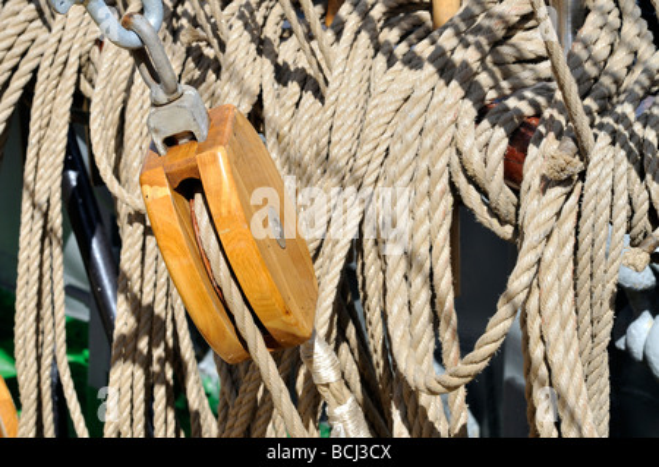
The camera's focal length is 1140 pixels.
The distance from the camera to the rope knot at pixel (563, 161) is 95.6 cm.
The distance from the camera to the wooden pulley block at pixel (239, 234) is 84.1 cm.
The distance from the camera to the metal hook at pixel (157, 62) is 80.3 cm.
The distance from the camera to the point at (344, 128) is 110.6 cm.
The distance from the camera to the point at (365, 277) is 109.1 cm.
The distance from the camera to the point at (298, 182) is 112.9 cm.
